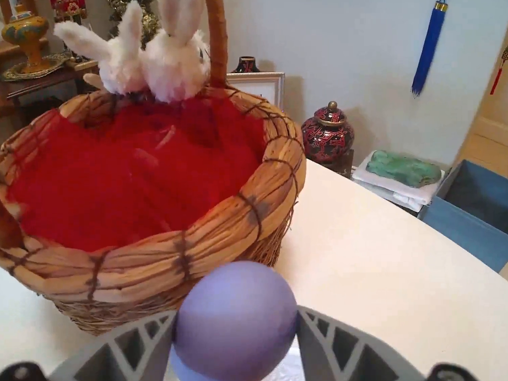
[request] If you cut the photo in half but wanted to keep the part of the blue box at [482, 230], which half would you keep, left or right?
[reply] right
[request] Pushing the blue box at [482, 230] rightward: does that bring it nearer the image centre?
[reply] no
